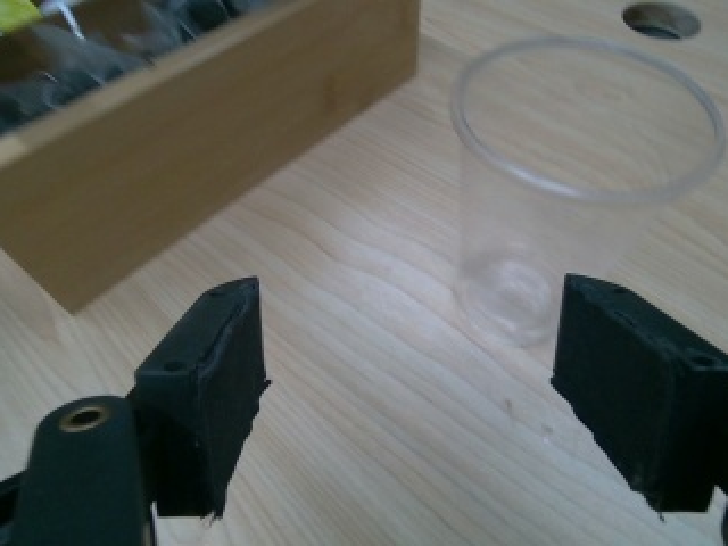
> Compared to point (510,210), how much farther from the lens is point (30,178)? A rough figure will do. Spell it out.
three centimetres
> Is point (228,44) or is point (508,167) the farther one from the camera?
point (228,44)
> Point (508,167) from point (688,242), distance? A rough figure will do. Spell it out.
fifteen centimetres
